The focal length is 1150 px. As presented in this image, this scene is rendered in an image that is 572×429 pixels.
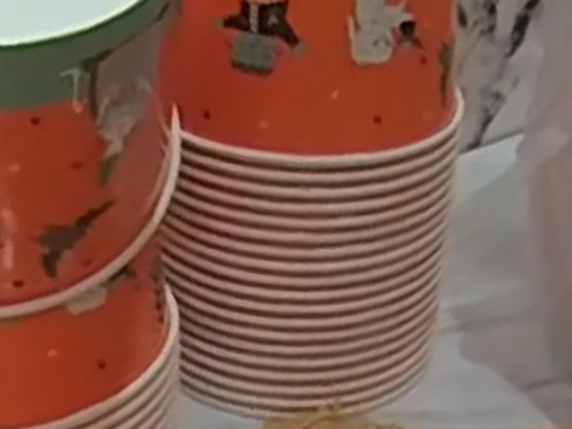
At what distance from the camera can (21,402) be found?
0.438m

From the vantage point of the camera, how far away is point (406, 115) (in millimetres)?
524

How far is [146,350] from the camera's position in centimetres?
47.7

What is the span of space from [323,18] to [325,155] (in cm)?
6.2

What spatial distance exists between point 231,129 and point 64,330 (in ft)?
0.438

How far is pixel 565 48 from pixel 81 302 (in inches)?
10.14

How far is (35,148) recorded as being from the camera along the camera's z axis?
35.3 cm

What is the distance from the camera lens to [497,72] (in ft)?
2.781

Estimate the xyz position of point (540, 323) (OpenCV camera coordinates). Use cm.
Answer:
(13.8, 5.9, 63.2)

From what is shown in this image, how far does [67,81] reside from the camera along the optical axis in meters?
0.338

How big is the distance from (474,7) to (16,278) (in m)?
0.497

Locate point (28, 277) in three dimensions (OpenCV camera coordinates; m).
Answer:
(-0.092, 0.022, 0.410)

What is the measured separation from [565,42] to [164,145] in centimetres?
20.7

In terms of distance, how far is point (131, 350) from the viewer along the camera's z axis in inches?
18.34

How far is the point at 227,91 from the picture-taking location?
1.685 ft

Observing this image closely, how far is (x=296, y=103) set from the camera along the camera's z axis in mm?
510

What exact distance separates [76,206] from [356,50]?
0.167m

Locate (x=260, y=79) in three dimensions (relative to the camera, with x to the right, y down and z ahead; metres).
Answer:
(-0.011, -0.059, 0.507)
